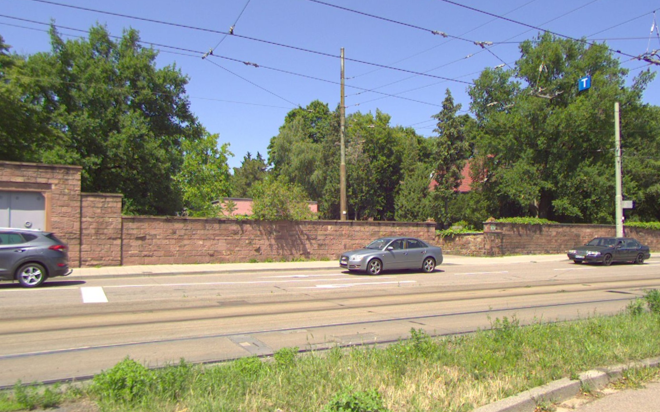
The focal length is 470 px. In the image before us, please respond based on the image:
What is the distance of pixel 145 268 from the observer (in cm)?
1727

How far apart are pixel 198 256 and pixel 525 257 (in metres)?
17.2

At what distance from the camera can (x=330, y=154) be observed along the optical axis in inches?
1855

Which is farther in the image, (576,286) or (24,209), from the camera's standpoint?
(24,209)

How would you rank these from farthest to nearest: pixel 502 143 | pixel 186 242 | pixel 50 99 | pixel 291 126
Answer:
1. pixel 291 126
2. pixel 502 143
3. pixel 50 99
4. pixel 186 242

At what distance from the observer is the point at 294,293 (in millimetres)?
11722

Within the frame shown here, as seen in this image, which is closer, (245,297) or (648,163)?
(245,297)

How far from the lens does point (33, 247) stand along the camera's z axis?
1287cm

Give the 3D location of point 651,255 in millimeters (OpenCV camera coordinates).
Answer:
(19061, 2847, 28318)

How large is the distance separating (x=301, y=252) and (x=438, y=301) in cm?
1282

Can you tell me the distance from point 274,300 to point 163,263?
32.7ft

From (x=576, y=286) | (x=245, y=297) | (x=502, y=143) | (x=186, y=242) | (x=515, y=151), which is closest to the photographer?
(x=245, y=297)

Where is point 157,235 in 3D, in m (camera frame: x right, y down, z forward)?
(-7.28, 1.20, 19.48)

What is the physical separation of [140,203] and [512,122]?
33.4 metres

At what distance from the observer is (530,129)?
143 ft

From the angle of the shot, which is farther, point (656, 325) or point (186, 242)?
point (186, 242)

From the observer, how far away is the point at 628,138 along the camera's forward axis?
151 feet

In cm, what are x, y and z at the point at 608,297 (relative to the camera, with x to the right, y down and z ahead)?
(645, 204, 1099)

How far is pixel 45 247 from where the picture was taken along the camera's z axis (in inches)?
510

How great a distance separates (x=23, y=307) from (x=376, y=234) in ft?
58.0

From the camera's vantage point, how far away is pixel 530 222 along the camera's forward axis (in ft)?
101

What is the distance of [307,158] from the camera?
4924 cm

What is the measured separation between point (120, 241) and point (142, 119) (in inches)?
704
